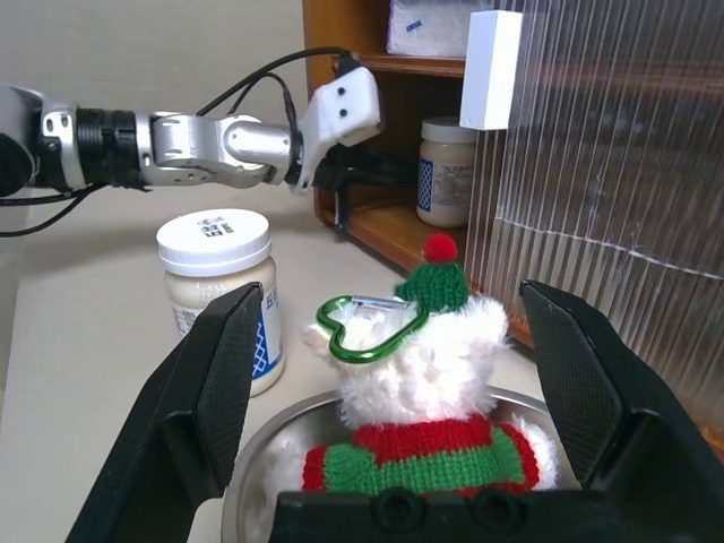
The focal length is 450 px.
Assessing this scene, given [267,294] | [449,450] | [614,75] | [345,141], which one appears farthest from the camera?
[345,141]

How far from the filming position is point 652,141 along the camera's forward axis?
190 mm

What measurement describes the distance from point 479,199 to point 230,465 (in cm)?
23.3

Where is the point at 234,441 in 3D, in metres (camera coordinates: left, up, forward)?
(0.022, -0.032, 0.083)

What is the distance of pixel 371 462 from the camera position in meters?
0.15

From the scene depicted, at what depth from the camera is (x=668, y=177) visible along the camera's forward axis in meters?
0.19

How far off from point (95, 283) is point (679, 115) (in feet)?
1.32

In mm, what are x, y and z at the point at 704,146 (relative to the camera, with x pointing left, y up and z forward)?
(-138, 49, 176)

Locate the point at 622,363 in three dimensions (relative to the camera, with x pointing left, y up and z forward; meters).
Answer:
(-0.044, -0.015, 0.074)

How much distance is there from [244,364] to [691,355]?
20.7 cm

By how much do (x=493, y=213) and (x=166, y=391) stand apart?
0.772ft

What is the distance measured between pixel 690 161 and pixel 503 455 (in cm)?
14.0

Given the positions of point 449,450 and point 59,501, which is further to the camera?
point 59,501

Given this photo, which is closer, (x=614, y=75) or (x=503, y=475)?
(x=503, y=475)

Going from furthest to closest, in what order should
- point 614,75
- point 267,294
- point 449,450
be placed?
point 267,294, point 614,75, point 449,450

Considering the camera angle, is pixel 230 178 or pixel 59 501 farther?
pixel 230 178

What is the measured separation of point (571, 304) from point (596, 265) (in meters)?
0.16

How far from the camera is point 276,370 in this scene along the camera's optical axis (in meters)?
0.26

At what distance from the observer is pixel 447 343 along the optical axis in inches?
6.07

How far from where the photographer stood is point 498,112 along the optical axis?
237mm

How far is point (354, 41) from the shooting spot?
388mm

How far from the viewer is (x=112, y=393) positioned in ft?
0.85

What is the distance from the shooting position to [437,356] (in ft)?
0.49
